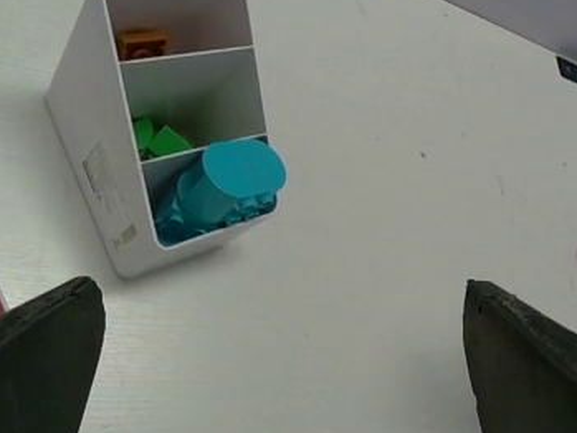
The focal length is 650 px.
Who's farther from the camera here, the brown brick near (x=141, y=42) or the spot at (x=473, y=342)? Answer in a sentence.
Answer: In this photo, of the brown brick near (x=141, y=42) and the spot at (x=473, y=342), the more distant one is the brown brick near (x=141, y=42).
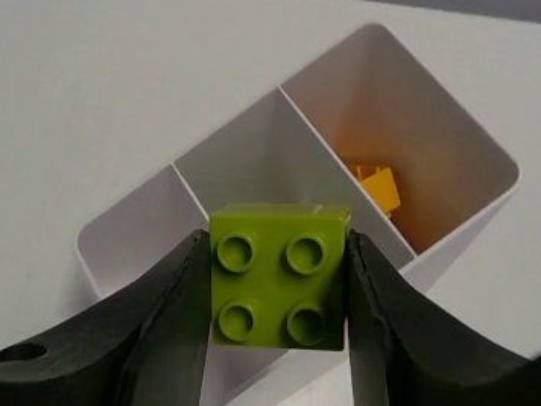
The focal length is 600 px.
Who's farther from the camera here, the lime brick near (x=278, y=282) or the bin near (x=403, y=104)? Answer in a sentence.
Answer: In this photo, of the lime brick near (x=278, y=282) and the bin near (x=403, y=104), the more distant one is the bin.
